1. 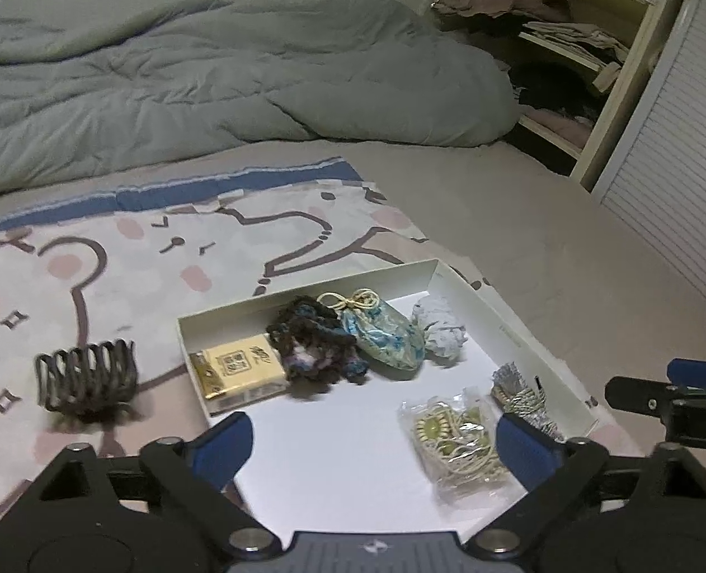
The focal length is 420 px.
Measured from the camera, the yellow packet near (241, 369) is 13.6 inches away.
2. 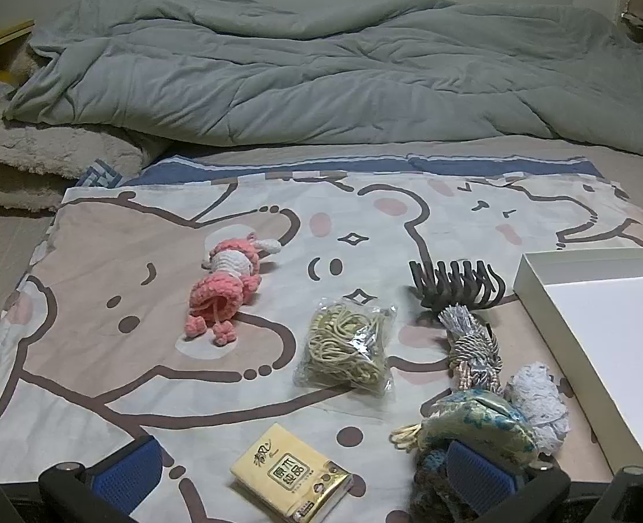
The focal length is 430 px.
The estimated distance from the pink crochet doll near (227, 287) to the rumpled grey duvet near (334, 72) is 24.4 inches.
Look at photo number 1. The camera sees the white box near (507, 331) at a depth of 17.1 inches.
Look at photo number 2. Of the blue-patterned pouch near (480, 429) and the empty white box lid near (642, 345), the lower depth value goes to the blue-patterned pouch.
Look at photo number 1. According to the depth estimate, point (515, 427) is 4.6 inches from the camera.
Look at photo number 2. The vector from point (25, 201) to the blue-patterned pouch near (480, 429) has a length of 29.5 inches.
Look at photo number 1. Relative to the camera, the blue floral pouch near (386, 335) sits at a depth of 15.0 inches.
